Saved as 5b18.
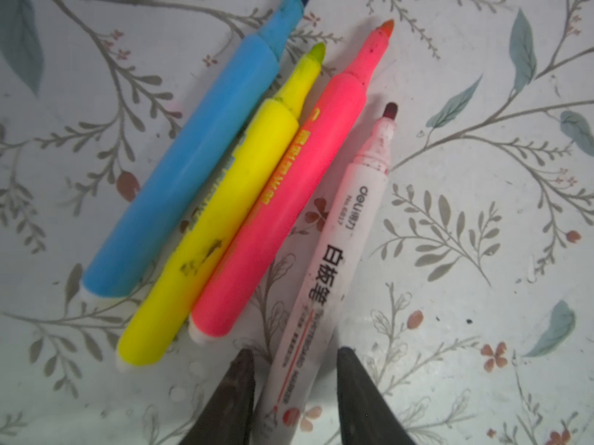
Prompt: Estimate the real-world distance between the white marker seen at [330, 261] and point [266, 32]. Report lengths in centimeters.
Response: 7.5 cm

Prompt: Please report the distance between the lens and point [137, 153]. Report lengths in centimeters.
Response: 9.2 cm

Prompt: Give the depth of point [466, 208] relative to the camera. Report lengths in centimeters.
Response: 10.1 cm

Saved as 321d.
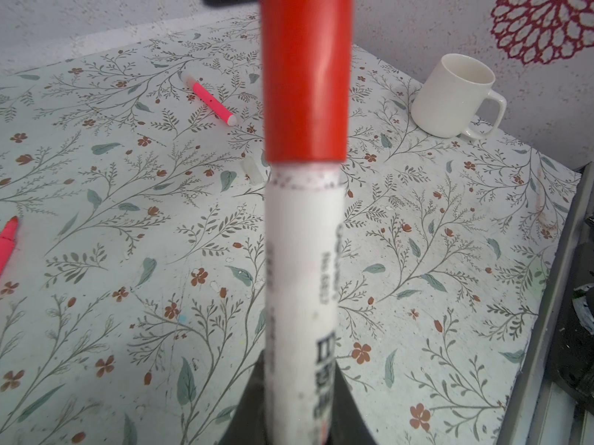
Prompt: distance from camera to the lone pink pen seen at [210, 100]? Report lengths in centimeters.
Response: 37.5 cm

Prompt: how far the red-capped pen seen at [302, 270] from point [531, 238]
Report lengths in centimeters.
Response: 42.1 cm

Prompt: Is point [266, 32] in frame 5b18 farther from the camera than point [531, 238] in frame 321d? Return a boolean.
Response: false

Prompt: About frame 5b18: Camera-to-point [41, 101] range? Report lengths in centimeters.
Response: 8.9 cm

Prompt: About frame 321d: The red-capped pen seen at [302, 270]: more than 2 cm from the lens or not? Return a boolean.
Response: true

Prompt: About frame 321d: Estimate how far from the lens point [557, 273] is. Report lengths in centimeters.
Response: 30.4 cm

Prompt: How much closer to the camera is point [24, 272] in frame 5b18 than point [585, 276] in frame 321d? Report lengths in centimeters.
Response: 20.0 cm

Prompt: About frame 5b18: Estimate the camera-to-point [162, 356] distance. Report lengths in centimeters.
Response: 9.7 cm

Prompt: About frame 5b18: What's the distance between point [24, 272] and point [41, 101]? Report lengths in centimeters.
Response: 5.9 cm

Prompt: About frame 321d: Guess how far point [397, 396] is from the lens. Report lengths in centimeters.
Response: 21.7 cm

